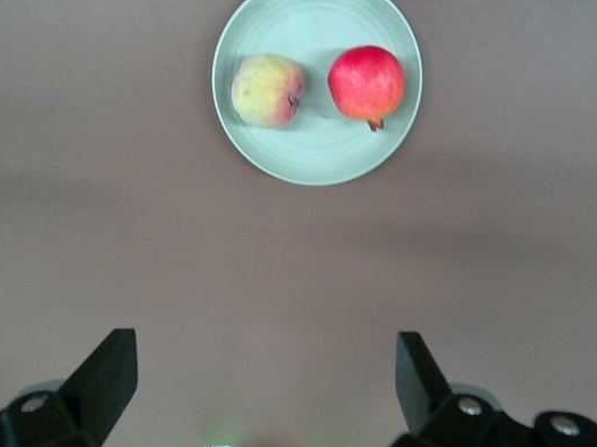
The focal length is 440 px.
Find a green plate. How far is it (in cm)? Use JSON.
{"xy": [308, 16], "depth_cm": 47.5}
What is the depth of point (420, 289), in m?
0.575
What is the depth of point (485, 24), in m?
0.481
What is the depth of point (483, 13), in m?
0.477
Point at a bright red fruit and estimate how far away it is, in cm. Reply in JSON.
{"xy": [366, 81], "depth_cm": 43.3}
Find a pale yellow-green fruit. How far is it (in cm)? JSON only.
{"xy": [267, 82], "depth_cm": 43.9}
